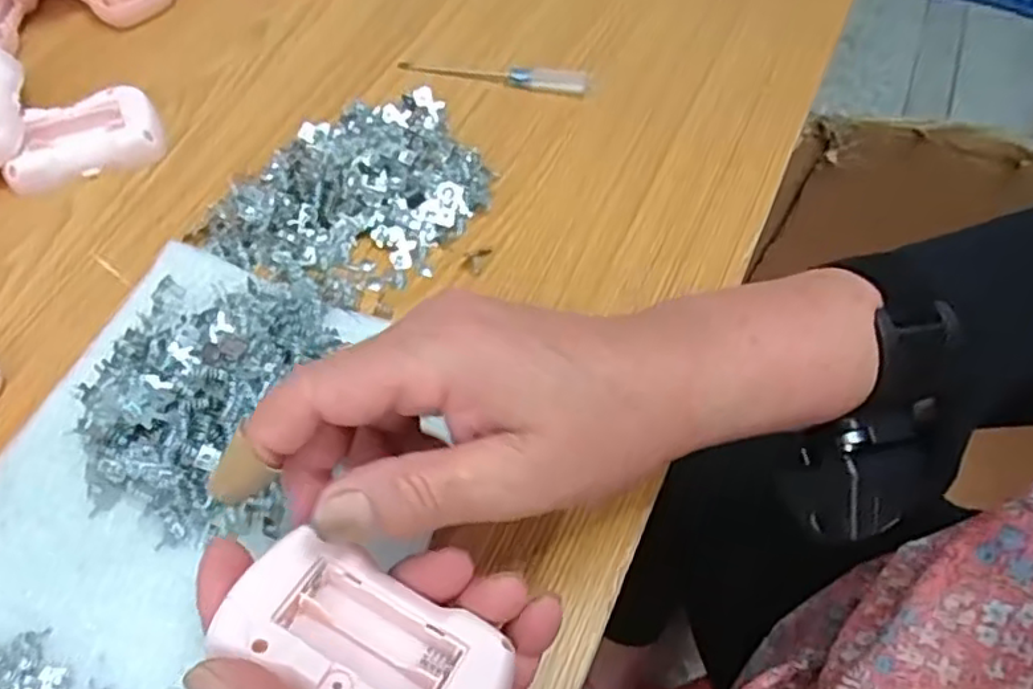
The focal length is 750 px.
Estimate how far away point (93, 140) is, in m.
0.407
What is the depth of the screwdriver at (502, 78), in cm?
45.9
